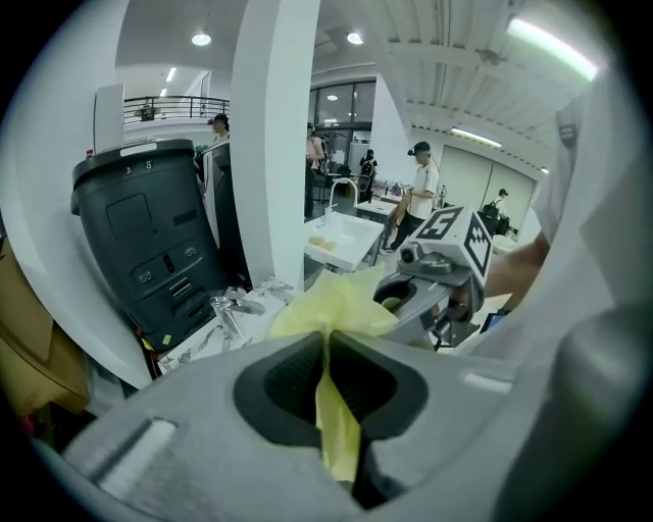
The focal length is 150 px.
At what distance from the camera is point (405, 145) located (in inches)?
141.16

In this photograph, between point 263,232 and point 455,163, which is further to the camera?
point 455,163

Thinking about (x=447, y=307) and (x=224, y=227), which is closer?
(x=447, y=307)

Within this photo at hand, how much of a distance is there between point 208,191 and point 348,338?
130.3 centimetres

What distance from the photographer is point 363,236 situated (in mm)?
1065

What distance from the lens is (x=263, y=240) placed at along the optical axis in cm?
59.6

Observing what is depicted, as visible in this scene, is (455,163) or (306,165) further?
(455,163)

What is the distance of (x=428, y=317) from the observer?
11.8 centimetres

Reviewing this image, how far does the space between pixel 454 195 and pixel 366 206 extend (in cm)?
373.2

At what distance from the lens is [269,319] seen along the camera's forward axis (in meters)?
0.451

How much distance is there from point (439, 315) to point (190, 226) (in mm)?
860

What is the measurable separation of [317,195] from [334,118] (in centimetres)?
366.7

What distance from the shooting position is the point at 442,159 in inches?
132.49

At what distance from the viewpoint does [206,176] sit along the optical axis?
873 millimetres

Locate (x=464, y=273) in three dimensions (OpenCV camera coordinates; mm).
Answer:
(127, 15, 113)

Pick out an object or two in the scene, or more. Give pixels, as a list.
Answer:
- dark bin (153, 245)
- cloth (332, 305)

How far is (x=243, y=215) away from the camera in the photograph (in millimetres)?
608

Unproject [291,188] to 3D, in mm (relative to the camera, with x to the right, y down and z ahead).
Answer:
(-138, -271, 562)
